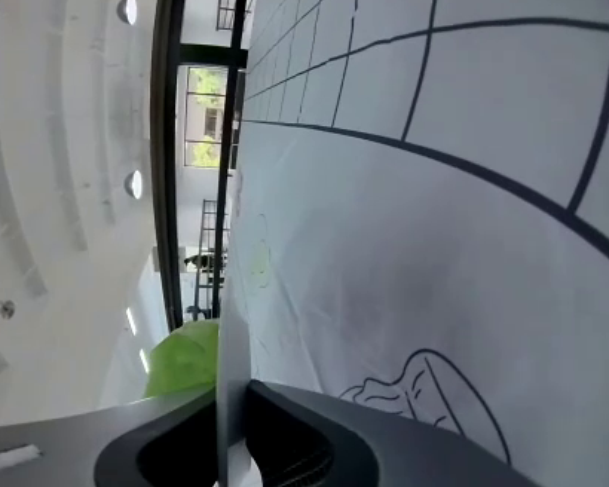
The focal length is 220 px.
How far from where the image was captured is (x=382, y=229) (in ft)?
0.35

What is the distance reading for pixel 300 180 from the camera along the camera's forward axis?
0.637 ft

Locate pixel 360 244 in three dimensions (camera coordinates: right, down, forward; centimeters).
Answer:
(2.9, 0.0, 12.2)

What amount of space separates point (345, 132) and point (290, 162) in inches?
3.68

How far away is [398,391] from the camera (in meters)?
0.09

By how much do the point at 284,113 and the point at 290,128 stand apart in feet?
0.11

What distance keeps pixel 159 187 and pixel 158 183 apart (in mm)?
16

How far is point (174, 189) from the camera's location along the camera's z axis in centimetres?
65.5

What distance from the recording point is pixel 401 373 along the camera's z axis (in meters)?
0.09

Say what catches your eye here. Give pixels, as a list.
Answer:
- vegetable (180, 357)

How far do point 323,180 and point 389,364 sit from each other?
0.12m

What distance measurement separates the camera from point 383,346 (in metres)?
0.10

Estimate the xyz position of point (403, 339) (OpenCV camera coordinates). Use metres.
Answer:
(0.042, 0.038, 0.089)

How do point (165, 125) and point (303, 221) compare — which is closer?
point (303, 221)

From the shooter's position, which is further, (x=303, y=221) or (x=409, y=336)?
(x=303, y=221)

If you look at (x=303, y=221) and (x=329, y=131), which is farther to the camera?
(x=303, y=221)

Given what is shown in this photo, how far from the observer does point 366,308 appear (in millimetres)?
113

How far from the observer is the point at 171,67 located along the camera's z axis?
487 millimetres
